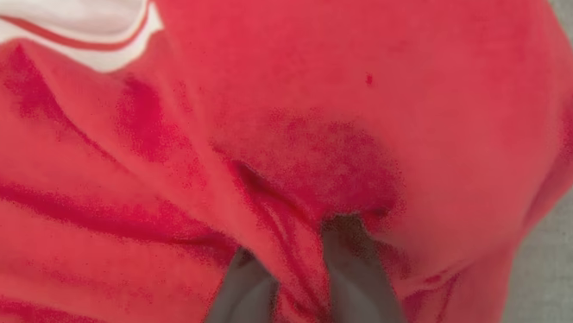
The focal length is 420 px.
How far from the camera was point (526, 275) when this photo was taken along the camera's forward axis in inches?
4.69

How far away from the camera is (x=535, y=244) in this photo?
4.70 inches

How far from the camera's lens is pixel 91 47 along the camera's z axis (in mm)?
151

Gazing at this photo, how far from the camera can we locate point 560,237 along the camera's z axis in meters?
0.12

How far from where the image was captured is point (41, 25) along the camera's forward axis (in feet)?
0.51

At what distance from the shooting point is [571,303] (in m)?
0.12
